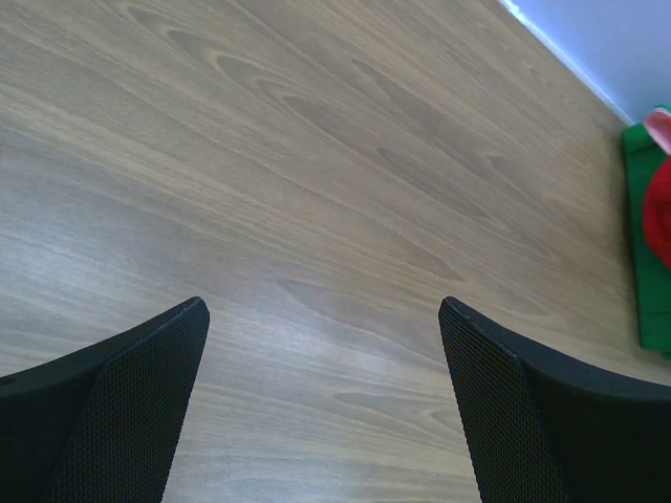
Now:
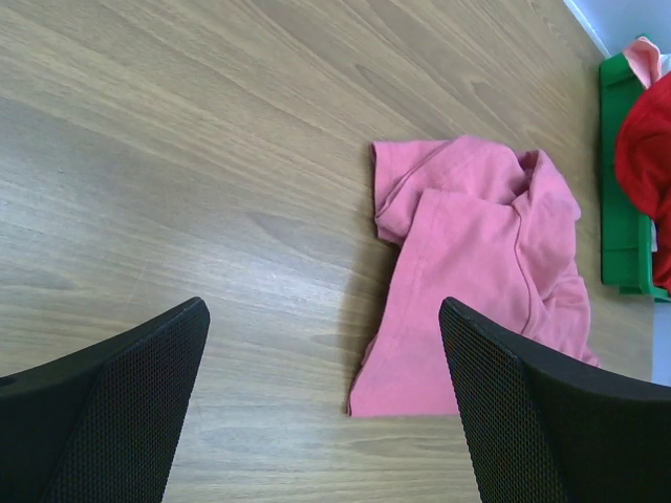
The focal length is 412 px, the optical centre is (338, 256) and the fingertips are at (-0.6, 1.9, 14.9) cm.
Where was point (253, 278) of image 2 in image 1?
[281, 338]
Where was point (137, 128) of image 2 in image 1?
[189, 211]
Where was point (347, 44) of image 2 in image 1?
[370, 132]
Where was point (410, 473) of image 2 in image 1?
out of view
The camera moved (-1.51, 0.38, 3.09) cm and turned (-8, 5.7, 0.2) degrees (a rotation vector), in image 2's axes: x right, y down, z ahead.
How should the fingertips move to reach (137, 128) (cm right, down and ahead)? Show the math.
Match in image 1: (189, 211)
Lens distortion: small
Without the rotation = (189, 211) rotated by (8, -5.7, -0.2) degrees = (136, 149)
Shift in y = 149 - 128 = 21 px
Pixels from centre = 149 - 256 = -107 px
Depth = (focal length · move down - pixels from centre · move ahead) / shift = (412 · 0.38 - (-107) · 3.09) / 21 = (156.56 - (-330.63)) / 21 = 487.19 / 21 = 23.2 cm
Right of the camera = (x - centre x) · depth / focal length = (137 - 338) · 23.2 / 412 = -11.3 cm
Down from the camera = (y - centre y) · depth / focal length = (128 - 256) · 23.2 / 412 = -7.2 cm
Offset = (right, down, depth) - fingertips = (-11.3, -7.2, 23.2) - (-0.6, 1.9, 14.9) = (-10.7, -9.1, 8.3) cm
Between the fingers? no
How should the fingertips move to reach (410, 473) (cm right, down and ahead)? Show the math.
Match in image 1: out of view, so can't triangulate
Estimated depth ≈ 33.5 cm
Right of the camera ≈ 5.9 cm
Down from the camera ≈ 17.8 cm
Offset = (right, down, depth) - fingertips = (5.9, 17.8, 33.5) - (-0.6, 1.9, 14.9) = (6.5, 15.9, 18.6) cm
Between the fingers? no
